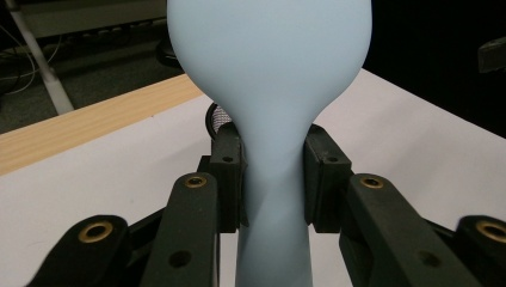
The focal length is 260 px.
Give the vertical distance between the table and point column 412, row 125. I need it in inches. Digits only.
0.0
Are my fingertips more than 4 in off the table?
Yes
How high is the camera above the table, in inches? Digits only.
9.6
